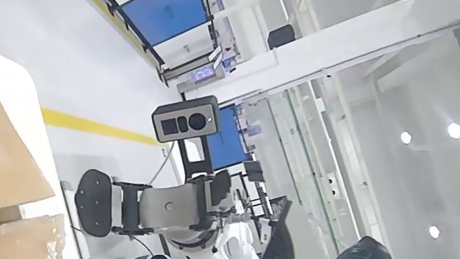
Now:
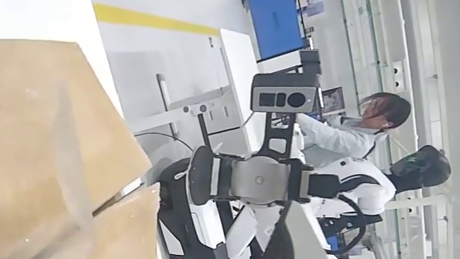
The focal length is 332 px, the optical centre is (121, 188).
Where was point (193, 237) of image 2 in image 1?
out of view
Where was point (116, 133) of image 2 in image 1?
[14, 155]
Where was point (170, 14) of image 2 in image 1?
[125, 127]
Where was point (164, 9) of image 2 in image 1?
[120, 122]
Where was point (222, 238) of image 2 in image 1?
out of view
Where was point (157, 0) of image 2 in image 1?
[113, 115]
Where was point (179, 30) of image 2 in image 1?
[133, 141]
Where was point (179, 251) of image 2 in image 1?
out of view
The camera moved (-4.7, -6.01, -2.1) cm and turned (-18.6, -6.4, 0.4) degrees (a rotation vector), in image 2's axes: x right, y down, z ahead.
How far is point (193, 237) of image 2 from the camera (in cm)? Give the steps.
Same point in image 1: out of view, so can't triangulate
Depth ~ 187.1 cm
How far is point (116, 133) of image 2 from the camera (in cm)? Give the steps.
Same point in image 1: (14, 155)
Lens distortion: small
Without the rotation = (14, 155) rotated by (18.6, 6.4, -0.4) degrees = (46, 42)
Shift in y = 42 - 133 = -91 px
Pixels from centre = 42 - 188 = -146 px
Depth = (focal length * move down - pixels from centre * move ahead) / shift = (332 * (-6.01) - (-146) * (-2.1)) / (-91) = (-1995.32 - 306.6) / (-91) = -2301.92 / (-91) = 25.3 cm
